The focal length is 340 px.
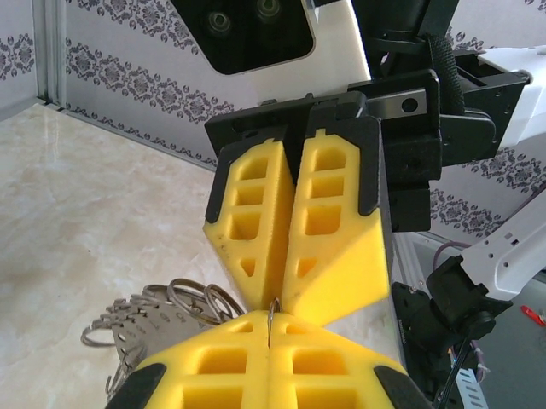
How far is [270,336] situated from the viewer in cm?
7.6

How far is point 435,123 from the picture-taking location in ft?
0.44

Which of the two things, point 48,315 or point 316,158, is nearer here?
point 316,158

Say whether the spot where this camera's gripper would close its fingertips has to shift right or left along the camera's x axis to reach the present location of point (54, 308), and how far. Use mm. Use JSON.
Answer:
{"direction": "left", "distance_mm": 230}

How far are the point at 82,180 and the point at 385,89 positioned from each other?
508mm

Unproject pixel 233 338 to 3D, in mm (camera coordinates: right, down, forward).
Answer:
(-8, 29, 74)

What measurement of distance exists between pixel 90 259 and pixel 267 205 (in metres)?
0.39

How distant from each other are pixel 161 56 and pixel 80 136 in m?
0.21

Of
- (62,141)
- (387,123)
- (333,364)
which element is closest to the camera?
(333,364)

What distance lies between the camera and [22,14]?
1.889 feet

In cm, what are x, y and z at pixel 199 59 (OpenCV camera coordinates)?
(-12.9, -28.0, 63.0)

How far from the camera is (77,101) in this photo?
2.334 feet

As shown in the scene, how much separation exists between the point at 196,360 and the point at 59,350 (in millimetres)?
341

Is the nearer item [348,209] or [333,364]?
[333,364]

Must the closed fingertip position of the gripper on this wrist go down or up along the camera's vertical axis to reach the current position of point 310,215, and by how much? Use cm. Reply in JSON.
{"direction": "up", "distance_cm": 3.2}

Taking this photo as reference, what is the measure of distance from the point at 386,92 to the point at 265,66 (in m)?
0.05

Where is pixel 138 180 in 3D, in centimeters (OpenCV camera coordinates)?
(-21.6, -4.6, 56.3)

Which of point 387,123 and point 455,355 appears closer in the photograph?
point 387,123

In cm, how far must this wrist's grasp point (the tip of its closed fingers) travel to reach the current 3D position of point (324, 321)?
1.7

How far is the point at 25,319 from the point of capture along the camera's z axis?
33.9cm

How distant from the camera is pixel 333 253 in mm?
92

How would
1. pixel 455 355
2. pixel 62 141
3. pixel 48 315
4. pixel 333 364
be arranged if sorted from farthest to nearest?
pixel 62 141
pixel 455 355
pixel 48 315
pixel 333 364

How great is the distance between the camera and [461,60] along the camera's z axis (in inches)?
9.17

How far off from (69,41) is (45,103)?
13.7 centimetres

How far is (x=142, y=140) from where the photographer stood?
0.72 metres

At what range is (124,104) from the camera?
2.302ft

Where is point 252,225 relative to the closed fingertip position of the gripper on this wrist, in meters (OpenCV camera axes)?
(-0.006, -0.028, 0.018)
